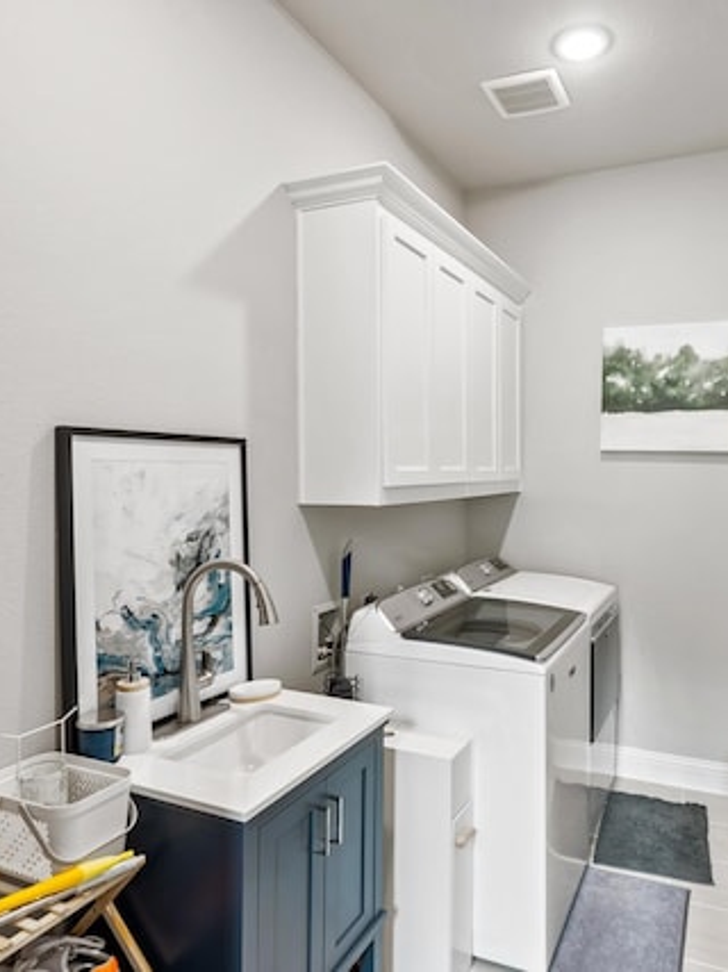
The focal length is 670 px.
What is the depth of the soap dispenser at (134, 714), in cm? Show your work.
Endpoints: (132, 661), (134, 754)
Physical span ≈ 20.1 cm
Apparent span = √((134 − 132)² + (754 − 661)²) = 93 px
Distance from the camera = focal length × physical span ÷ apparent span = 670 × 20.1 ÷ 93 = 144.8 cm
